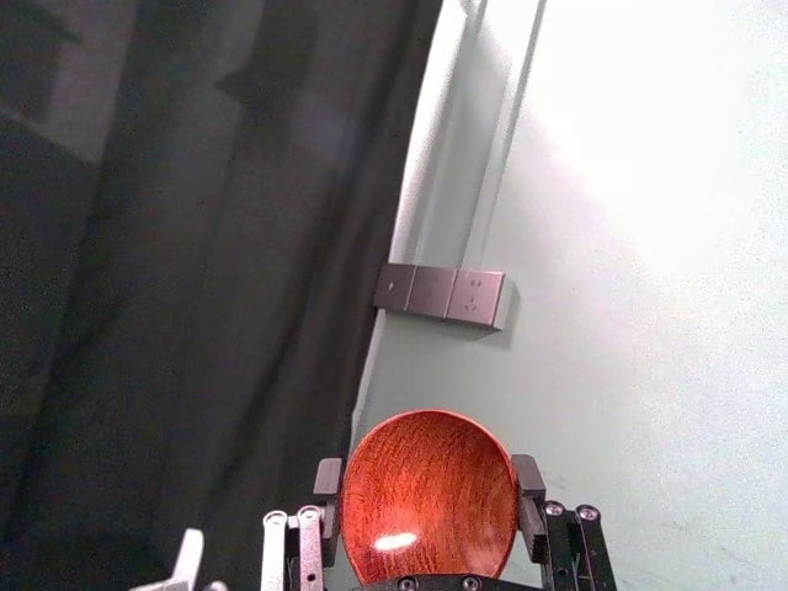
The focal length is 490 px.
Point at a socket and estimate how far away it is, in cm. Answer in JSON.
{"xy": [434, 282], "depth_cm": 83.6}
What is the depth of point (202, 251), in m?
0.784
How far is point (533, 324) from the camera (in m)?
0.746
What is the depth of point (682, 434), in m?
0.590
